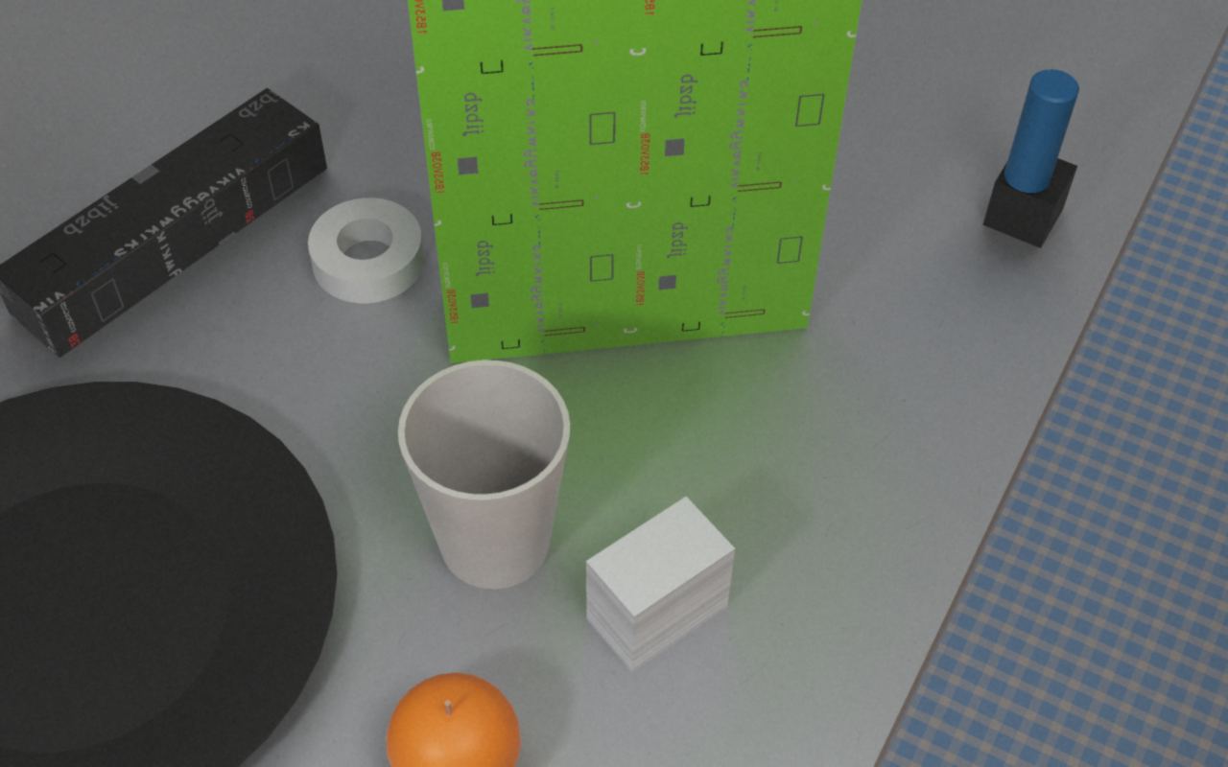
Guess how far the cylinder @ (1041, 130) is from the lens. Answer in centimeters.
88.3 cm
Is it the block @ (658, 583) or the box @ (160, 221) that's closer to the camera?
the block
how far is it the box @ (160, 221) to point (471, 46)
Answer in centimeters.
27.5 cm
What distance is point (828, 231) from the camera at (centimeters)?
95.3 cm
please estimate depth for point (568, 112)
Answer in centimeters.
75.2 cm
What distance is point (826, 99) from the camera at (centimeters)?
76.7 cm
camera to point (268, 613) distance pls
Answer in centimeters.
78.4 cm
